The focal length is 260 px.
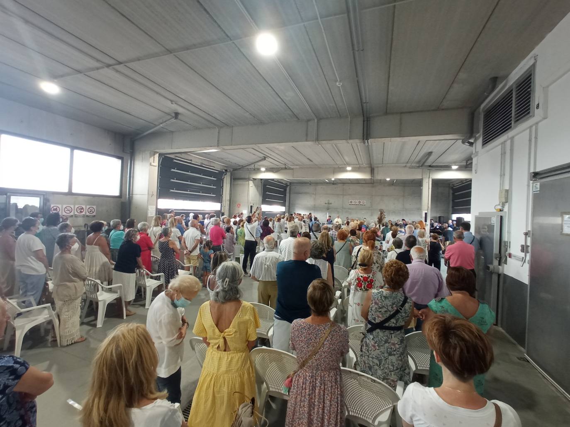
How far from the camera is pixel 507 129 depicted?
407 cm

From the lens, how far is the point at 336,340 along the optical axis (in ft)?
5.21

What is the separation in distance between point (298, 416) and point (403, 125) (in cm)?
633

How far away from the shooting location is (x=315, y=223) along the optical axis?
702 cm

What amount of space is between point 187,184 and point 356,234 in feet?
27.8

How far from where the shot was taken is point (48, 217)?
4.91 m

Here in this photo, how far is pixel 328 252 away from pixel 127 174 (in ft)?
27.5

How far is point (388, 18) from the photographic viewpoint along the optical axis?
3.13m

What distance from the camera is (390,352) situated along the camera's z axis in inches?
76.0

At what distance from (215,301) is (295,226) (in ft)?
9.60

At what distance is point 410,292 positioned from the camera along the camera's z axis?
9.46 ft

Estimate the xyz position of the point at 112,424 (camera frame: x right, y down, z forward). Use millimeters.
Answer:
(-652, 796, 964)

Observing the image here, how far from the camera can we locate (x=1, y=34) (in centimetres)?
378

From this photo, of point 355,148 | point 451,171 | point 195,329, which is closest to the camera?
point 195,329

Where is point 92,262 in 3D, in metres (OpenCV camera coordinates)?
(-3.20, 0.82, 4.26)

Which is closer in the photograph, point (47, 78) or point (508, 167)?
point (508, 167)

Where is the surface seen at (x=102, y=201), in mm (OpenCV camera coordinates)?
(-5909, -403, 8281)

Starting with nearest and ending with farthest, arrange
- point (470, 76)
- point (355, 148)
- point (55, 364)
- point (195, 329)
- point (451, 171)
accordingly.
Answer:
point (195, 329) → point (55, 364) → point (470, 76) → point (355, 148) → point (451, 171)

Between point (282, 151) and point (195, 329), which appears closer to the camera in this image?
point (195, 329)

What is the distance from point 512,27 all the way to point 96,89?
7355 mm

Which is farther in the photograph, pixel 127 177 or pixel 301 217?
pixel 301 217

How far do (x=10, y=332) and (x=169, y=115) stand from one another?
5.69 metres

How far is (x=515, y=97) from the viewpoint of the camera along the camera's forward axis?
3859 millimetres
